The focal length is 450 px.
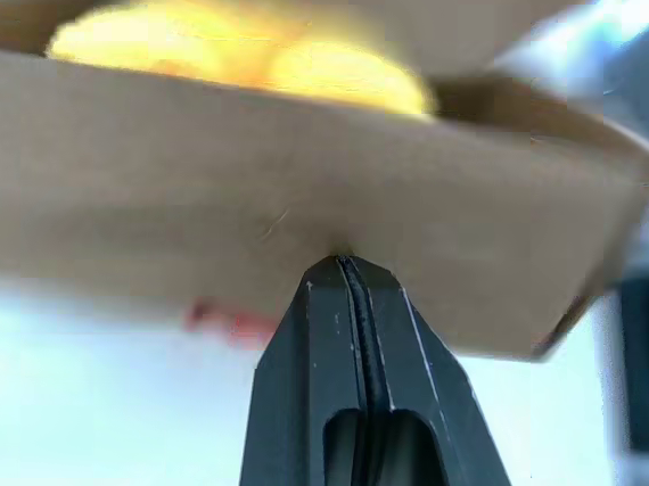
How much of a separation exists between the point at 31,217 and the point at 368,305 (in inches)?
3.20

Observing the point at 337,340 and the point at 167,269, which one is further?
the point at 167,269

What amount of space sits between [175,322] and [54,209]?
0.043 metres

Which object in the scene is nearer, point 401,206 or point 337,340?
point 337,340

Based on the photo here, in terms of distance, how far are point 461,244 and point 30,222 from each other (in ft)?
0.320

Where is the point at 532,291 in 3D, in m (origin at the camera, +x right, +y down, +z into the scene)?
(0.047, 0.011, 0.103)

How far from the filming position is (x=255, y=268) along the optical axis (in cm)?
10.3

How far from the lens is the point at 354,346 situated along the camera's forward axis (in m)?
0.066

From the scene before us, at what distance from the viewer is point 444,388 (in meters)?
0.062

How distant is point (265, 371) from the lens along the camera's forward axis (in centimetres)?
6.5

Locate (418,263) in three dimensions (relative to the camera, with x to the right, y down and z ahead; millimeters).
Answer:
(20, 4, 98)

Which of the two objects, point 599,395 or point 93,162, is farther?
point 599,395

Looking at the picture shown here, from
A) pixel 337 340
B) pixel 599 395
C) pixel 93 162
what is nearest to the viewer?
pixel 337 340

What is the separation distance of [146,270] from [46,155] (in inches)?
1.33

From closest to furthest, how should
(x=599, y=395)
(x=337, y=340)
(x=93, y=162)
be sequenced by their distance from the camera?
(x=337, y=340), (x=93, y=162), (x=599, y=395)

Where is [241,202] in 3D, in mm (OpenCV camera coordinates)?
(-17, -9, 93)

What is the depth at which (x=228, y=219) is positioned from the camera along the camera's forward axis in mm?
96

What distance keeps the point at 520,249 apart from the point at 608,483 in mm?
104

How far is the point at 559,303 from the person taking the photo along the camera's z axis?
10.5 cm

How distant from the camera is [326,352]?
0.064 meters

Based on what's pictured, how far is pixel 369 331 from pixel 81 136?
6.8cm

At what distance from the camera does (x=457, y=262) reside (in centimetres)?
9.7

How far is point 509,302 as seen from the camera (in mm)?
104
